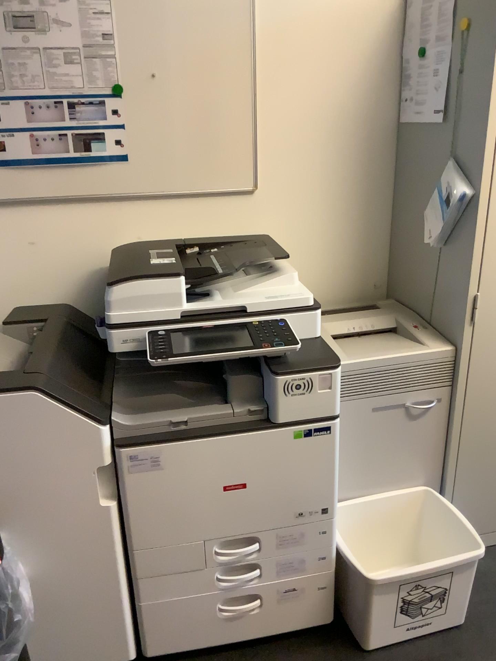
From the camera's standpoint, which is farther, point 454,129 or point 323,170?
point 323,170

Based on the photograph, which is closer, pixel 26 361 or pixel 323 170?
pixel 26 361

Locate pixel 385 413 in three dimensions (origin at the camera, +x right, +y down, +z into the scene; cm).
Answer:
(44, 29, 174)

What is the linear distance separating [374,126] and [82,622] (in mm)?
1798

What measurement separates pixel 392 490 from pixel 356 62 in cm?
144

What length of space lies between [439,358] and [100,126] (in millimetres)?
1276

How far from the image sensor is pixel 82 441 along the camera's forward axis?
1.33 m

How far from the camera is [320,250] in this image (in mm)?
2023

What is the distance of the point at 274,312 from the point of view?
4.82 ft

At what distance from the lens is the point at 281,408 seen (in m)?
1.39

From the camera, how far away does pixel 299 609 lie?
1651 mm

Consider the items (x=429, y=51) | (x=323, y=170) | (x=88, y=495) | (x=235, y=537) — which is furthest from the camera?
(x=323, y=170)

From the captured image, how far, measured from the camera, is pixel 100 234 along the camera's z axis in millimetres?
1826

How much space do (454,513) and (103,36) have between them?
5.93 ft

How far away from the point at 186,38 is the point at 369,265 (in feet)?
3.31

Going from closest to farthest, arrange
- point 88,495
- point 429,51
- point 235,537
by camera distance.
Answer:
point 88,495, point 235,537, point 429,51

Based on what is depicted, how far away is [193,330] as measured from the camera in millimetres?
1437

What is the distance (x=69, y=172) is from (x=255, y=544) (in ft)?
4.11

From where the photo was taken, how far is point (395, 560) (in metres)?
1.89

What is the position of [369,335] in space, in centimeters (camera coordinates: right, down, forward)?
(41, 4, 181)

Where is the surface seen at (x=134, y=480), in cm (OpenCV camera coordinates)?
(-28, 40, 139)

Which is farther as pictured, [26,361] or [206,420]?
[26,361]

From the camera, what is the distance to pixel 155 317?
56.1 inches
